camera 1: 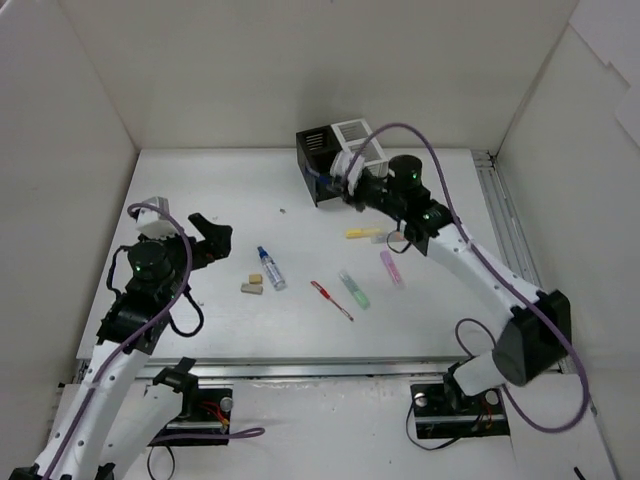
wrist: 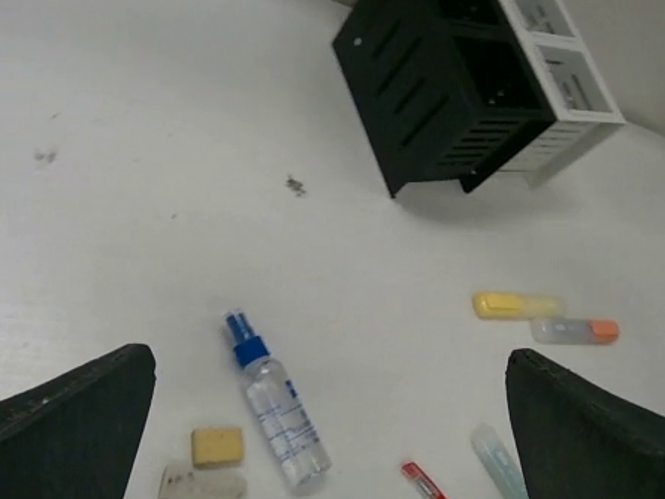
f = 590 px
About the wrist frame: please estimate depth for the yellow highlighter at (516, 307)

55.4 centimetres

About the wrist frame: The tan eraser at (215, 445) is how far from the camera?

38.0 centimetres

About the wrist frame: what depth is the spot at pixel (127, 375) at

13.3 centimetres

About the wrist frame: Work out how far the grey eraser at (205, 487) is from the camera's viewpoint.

36.7 centimetres

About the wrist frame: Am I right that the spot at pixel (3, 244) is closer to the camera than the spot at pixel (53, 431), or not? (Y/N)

N

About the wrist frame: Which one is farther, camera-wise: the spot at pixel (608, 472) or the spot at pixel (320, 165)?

the spot at pixel (320, 165)

